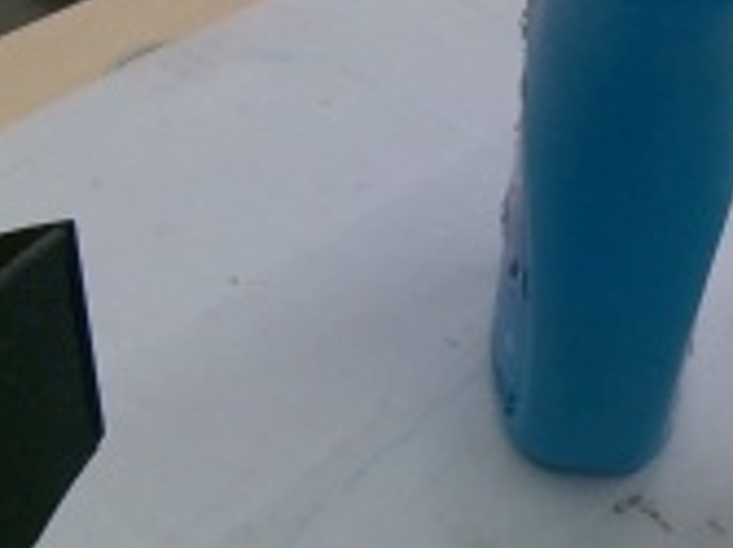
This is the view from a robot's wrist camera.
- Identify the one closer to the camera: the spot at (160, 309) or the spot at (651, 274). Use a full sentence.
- Weighing the spot at (160, 309) against the spot at (651, 274) for camera distance, the nearer is the spot at (651, 274).
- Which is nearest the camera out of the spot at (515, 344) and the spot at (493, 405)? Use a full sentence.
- Of the spot at (515, 344) and the spot at (493, 405), nearest the camera position is the spot at (515, 344).
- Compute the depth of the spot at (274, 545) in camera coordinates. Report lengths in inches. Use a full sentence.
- The depth of the spot at (274, 545) is 9.3 inches.
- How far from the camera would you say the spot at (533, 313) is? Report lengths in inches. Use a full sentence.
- The distance between the camera and the spot at (533, 313) comes out to 8.2 inches.
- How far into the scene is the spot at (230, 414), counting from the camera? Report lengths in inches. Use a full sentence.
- The distance between the lens and the spot at (230, 414) is 10.4 inches.
